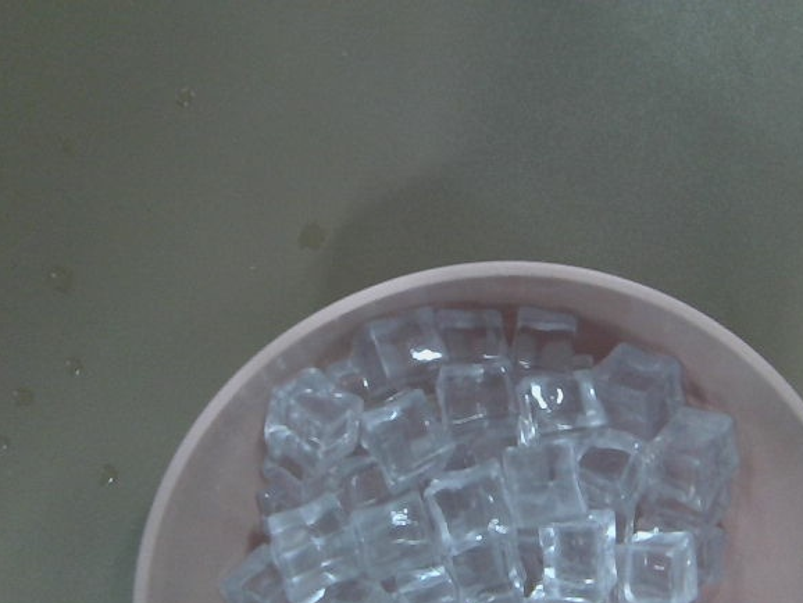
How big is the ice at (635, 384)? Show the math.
Physical size ≈ 2.7 cm
Endpoints: (607, 357), (668, 417)
Apparent size = √((668 - 607)² + (417 - 357)²) = 86 px
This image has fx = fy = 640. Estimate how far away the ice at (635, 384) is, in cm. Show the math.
Distance = focal length · physical size / apparent size = 640 · 2.7 / 86 = 20.1 cm
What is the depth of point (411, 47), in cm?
25.3
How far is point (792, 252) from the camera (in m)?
0.262
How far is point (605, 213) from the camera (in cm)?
26.0
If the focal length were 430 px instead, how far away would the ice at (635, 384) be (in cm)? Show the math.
Distance = focal length · physical size / apparent size = 430 · 2.7 / 86 = 13.5 cm
